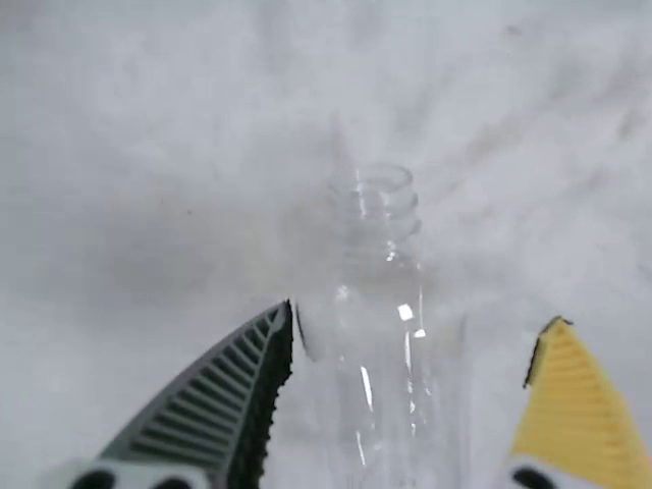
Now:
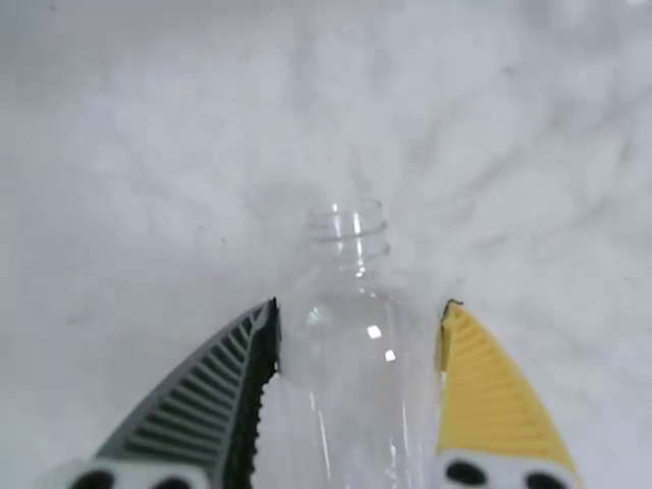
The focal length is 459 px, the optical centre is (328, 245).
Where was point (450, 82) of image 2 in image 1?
[442, 36]
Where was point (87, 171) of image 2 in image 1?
[18, 135]
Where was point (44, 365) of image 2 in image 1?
[7, 333]
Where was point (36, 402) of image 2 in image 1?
[6, 366]
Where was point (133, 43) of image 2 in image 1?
out of view
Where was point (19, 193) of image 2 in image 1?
out of view
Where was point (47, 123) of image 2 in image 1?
out of view
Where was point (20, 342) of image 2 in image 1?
out of view
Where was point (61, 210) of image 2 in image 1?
out of view
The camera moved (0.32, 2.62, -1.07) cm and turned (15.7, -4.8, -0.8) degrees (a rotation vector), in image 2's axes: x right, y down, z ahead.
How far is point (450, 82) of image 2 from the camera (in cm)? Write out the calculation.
Match in image 1: (442, 36)
Lens distortion: small
Corrected for the turn = (442, 36) rotated by (-15.7, 4.8, 0.8) degrees = (475, 173)
Shift in y = 173 − 82 = 91 px
Pixels from centre = 173 − 245 = -72 px
Depth = (focal length × move down − pixels from centre × move ahead) / shift = (459 × 2.62 − (-72) × (-1.07)) / 91 = (1202.58 − 77.04) / 91 = 1125.54 / 91 = 12.4 cm
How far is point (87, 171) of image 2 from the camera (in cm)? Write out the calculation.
Match in image 1: (18, 135)
Lens distortion: small
Corrected for the turn = (18, 135) rotated by (-15.7, 4.8, 0.8) degrees = (79, 261)
Shift in y = 261 − 171 = 90 px
Pixels from centre = 261 − 245 = 16 px
Depth = (focal length × move down − pixels from centre × move ahead) / shift = (459 × 2.62 − 16 × (-1.07)) / 90 = (1202.58 − (-17.12)) / 90 = 1219.7 / 90 = 13.6 cm
